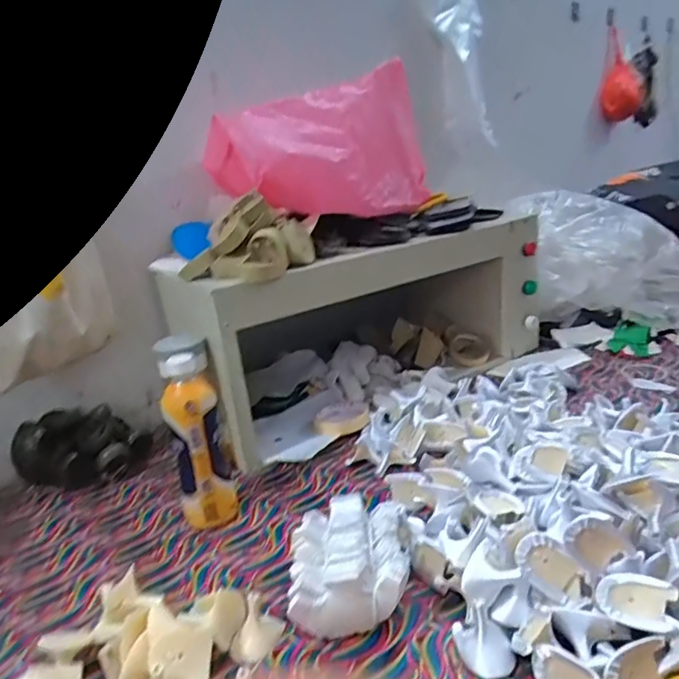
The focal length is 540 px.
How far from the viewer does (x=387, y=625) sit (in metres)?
0.501

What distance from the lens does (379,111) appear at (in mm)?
901

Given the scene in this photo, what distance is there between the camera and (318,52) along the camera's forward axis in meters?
1.175

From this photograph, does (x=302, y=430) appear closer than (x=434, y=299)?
Yes

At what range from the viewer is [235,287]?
2.343 feet

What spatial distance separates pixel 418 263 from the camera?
3.023 ft

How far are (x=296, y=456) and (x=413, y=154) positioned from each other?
23.46 inches

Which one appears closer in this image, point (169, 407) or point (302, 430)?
point (169, 407)

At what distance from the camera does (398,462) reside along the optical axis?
0.753 metres

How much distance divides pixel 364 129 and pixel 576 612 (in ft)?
2.394

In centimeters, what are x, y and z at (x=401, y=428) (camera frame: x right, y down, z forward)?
(9.1, 13.1, 79.8)

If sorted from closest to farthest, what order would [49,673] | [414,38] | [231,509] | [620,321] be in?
[49,673], [231,509], [620,321], [414,38]

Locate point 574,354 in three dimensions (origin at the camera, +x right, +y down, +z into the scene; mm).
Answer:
(478, 30, 1097)

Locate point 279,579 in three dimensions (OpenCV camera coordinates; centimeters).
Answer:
(-6.3, 25.2, 56.7)

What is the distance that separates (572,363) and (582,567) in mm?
654

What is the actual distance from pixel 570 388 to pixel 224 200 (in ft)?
2.256

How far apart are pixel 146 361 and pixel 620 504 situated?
27.82 inches

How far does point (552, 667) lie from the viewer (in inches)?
16.28

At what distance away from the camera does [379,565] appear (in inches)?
19.53

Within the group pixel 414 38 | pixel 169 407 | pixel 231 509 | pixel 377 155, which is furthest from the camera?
pixel 414 38

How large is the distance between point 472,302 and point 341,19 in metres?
0.683

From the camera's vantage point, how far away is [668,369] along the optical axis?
38.32 inches

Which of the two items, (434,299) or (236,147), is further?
(434,299)
